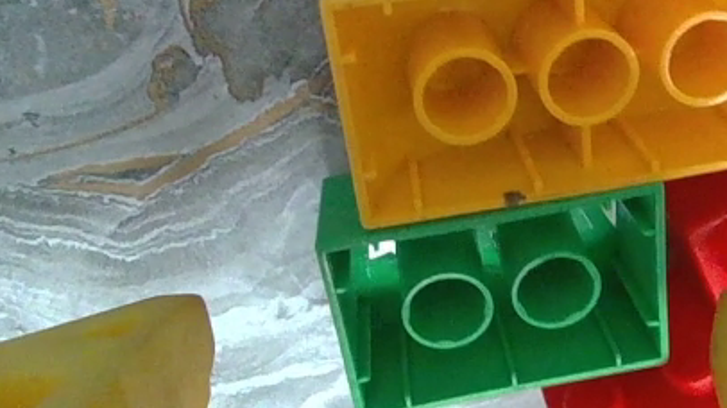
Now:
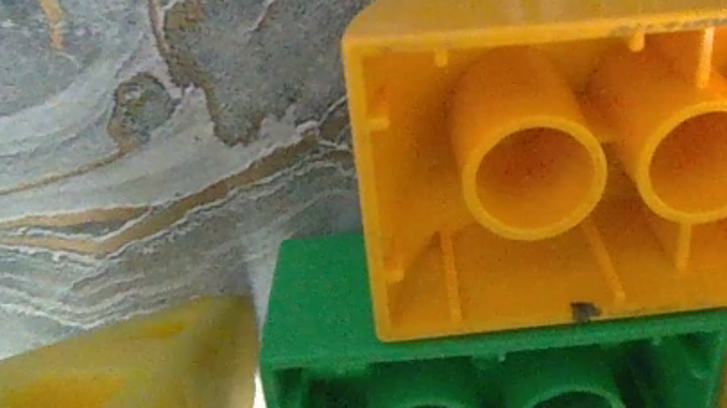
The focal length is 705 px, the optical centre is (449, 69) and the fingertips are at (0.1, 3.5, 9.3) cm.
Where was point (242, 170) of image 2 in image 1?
[250, 122]
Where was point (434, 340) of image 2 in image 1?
[405, 225]
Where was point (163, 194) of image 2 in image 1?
[190, 143]
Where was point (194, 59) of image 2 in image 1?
[212, 34]
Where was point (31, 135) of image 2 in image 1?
[89, 98]
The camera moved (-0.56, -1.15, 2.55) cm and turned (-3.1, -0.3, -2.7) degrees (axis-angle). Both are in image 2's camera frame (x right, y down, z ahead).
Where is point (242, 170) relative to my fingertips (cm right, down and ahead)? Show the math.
Match in image 1: (250, 122)
Lens distortion: small
Corrected for the turn = (250, 122) rotated by (3.1, 0.3, 2.7) degrees = (253, 74)
Shift in y = 74 - 170 = -96 px
Pixels from centre = 74 - 69 = 5 px
Depth = (focal length * move down - pixels from centre * move ahead) / shift = (705 * (-1.15) - 5 * 2.55) / (-96) = (-810.75 - 12.75) / (-96) = -823.5 / (-96) = 8.6 cm
Right of the camera = (x - centre x) * depth / focal length = (242 - 449) * 8.6 / 705 = -2.5 cm
Down from the camera = (y - centre y) * depth / focal length = (170 - 69) * 8.6 / 705 = 1.2 cm
Offset = (right, down, depth) - fingertips = (-2.5, 1.2, 8.6) - (0.1, 3.5, 9.3) = (-2.6, -2.3, -0.7) cm
Is that point where the fingertips would close? no
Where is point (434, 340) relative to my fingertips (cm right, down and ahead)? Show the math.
Match in image 1: (405, 225)
Lens distortion: small
Corrected for the turn = (405, 225) rotated by (3.1, 0.3, 2.7) degrees = (403, 183)
Shift in y = 183 - 340 = -157 px
Pixels from centre = 183 - 69 = 114 px
Depth = (focal length * move down - pixels from centre * move ahead) / shift = (705 * (-1.15) - 114 * 2.55) / (-157) = (-810.75 - 290.7) / (-157) = -1101.45 / (-157) = 7.0 cm
Right of the camera = (x - centre x) * depth / focal length = (434 - 449) * 7.0 / 705 = -0.1 cm
Down from the camera = (y - centre y) * depth / focal length = (340 - 69) * 7.0 / 705 = 2.7 cm
Offset = (right, down, depth) - fingertips = (-0.1, 2.7, 7.0) - (0.1, 3.5, 9.3) = (-0.2, -0.8, -2.3) cm
Is that point where the fingertips would close? maybe
